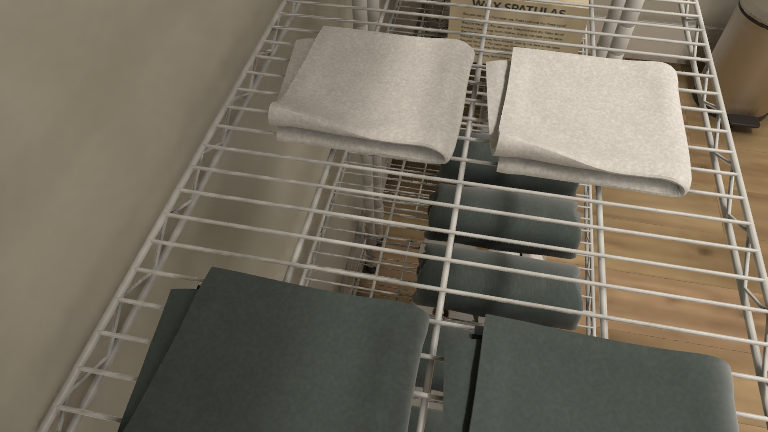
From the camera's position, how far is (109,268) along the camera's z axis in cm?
42.4

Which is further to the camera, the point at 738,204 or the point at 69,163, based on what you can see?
the point at 738,204

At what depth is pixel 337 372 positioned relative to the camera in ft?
1.08

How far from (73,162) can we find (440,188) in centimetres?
57.9

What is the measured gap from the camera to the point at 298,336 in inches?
13.58

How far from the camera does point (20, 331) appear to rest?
13.54 inches

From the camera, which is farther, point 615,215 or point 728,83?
point 728,83

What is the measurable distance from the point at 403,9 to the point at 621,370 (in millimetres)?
1491

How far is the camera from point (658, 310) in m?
1.46

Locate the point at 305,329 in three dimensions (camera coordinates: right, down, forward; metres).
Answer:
(-0.048, 0.069, 0.348)

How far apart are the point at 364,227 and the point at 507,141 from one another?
1.05 meters

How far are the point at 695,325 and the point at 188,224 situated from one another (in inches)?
52.92

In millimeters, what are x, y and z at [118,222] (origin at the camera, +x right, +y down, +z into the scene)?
(-198, 5, 426)

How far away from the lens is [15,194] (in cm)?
32.4

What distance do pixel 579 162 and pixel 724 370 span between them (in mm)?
169

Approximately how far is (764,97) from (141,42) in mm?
1962

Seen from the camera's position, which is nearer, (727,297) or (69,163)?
(69,163)

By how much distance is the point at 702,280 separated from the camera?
1.51 m

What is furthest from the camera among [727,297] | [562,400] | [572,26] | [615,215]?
[615,215]

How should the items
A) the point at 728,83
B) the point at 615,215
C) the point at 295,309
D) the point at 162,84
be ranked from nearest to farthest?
1. the point at 295,309
2. the point at 162,84
3. the point at 615,215
4. the point at 728,83

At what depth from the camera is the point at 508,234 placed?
0.84 meters

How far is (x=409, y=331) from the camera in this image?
0.34m

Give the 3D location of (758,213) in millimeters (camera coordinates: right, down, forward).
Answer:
(1085, -7, 1653)
